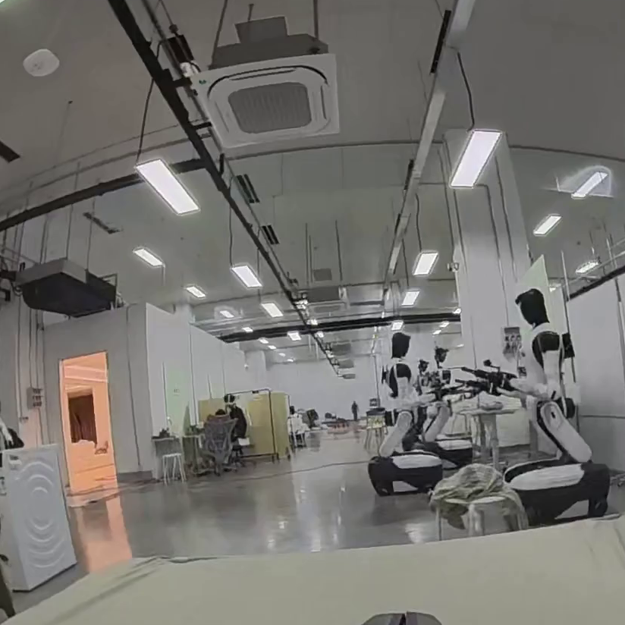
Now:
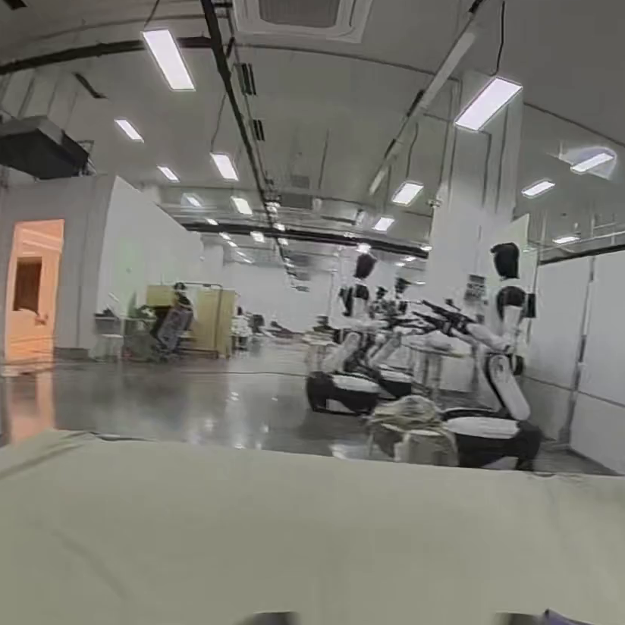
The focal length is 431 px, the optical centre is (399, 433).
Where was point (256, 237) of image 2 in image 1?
[293, 336]
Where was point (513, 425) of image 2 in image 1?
[578, 469]
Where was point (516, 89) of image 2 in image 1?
[497, 135]
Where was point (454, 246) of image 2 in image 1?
[482, 303]
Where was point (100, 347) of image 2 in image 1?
[163, 467]
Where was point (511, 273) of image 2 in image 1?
[540, 318]
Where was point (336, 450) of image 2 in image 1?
[411, 530]
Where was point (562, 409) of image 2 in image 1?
[624, 439]
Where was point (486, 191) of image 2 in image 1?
[498, 241]
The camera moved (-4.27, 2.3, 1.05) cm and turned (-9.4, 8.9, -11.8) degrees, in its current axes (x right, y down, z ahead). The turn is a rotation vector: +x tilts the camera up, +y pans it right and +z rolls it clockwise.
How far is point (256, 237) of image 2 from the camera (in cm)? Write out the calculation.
In image 1: (293, 336)
Lens distortion: too large to triangulate
Estimated depth ~ 812.8 cm
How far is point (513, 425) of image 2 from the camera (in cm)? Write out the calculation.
In image 1: (578, 469)
Lens distortion: too large to triangulate
Estimated depth ~ 282.0 cm
